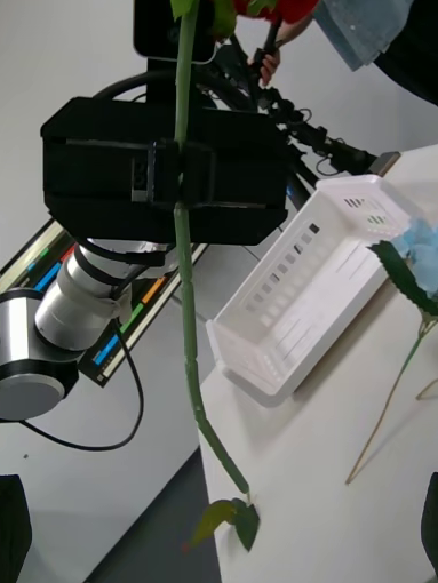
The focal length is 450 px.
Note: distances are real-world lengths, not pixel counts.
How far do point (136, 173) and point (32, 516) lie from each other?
3079mm

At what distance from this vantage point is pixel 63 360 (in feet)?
1.540

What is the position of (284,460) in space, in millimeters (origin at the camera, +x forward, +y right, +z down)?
(606, 86, 222)

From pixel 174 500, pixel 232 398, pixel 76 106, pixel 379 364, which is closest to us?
pixel 76 106

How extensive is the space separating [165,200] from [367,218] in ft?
2.219

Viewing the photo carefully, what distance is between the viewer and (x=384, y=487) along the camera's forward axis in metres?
0.439

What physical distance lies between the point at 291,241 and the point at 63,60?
1.874 meters

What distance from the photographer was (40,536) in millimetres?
2776

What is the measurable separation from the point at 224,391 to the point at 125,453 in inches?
78.71

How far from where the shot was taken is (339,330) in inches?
25.29

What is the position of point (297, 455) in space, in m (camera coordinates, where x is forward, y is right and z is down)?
(0.589, 0.101, 0.210)

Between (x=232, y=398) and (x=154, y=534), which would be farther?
(x=154, y=534)

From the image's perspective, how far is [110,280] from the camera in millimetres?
419

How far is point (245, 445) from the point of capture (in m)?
0.724

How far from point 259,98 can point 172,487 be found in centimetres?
240.4

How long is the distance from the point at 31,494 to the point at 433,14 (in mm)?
2983

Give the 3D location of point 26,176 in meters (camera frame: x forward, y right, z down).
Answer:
(2.246, -0.980, -0.587)

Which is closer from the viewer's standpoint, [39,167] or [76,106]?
[76,106]

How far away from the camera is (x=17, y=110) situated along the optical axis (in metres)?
2.164

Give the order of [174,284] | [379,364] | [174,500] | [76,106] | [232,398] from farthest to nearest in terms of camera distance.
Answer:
[174,500], [174,284], [232,398], [379,364], [76,106]

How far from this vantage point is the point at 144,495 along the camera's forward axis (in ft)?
9.202

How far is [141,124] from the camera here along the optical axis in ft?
0.662
